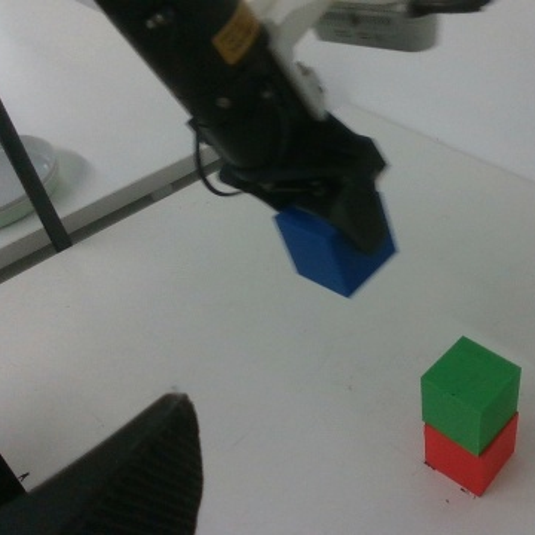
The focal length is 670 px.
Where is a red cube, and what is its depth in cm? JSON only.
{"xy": [467, 468], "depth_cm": 49.1}
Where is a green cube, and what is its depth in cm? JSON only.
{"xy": [471, 381], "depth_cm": 45.4}
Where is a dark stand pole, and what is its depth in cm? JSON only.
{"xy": [26, 171], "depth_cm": 67.6}
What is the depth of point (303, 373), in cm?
60.5
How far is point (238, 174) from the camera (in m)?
0.356
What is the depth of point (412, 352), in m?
0.619
